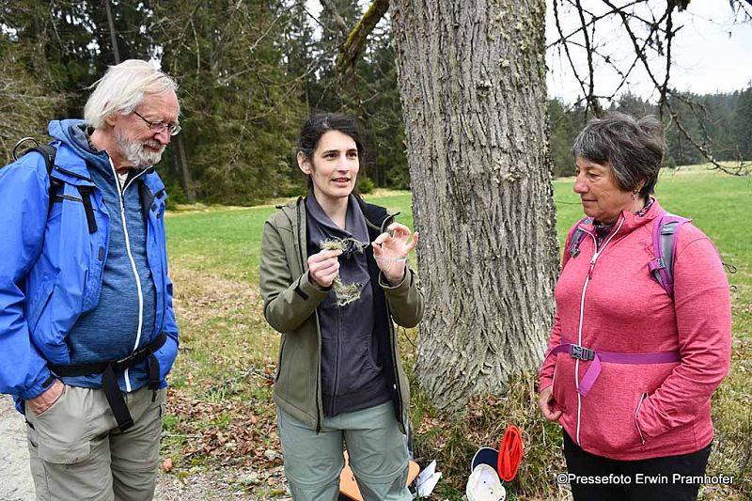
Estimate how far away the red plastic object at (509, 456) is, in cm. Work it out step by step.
Opposite edges: (517, 428), (502, 481)
Actual span ≈ 29.7 cm
Span in the image = √((517 - 502)² + (481 - 428)²) = 55 px
Focal length ≈ 520 px
Distance = focal length · actual span / span in the image = 520 · 29.7 / 55 = 280.8 cm
